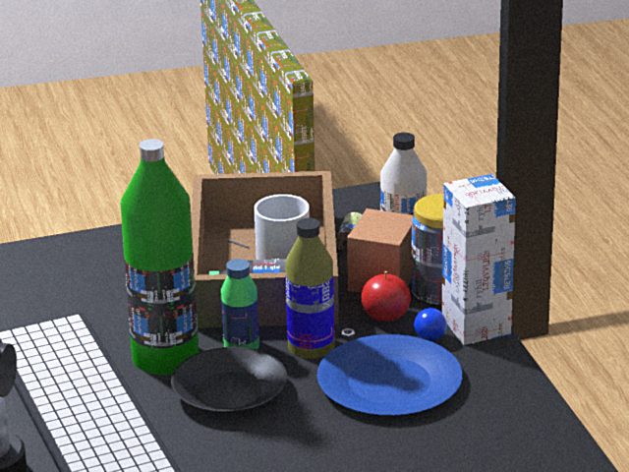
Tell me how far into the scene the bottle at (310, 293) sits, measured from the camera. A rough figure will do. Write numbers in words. two hundred fifty-five centimetres
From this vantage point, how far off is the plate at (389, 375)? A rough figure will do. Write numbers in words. two hundred fifty-six centimetres
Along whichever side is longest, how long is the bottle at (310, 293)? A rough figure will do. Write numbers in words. nineteen centimetres
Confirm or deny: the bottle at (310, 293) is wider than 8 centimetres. no
